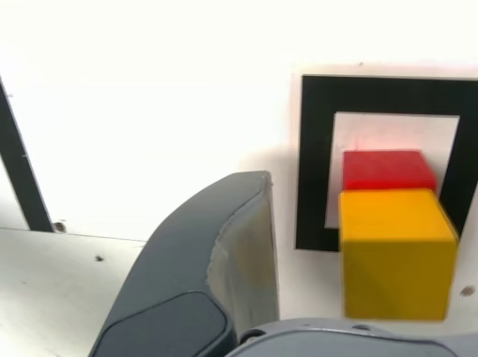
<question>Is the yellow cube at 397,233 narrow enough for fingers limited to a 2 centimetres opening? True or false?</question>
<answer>false</answer>
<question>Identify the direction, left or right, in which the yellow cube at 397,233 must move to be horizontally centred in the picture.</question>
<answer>left</answer>
